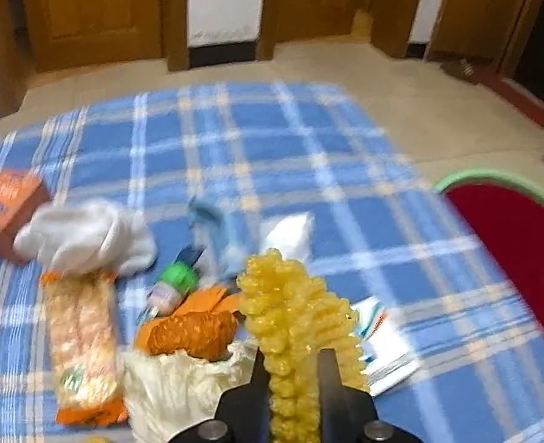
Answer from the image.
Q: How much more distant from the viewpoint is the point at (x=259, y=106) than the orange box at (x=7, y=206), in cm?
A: 16.9 centimeters
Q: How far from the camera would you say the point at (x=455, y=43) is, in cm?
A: 215.5 centimeters
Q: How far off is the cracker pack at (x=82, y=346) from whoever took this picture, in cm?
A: 16.8 centimeters
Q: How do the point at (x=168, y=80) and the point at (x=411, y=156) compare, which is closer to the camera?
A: The point at (x=411, y=156)
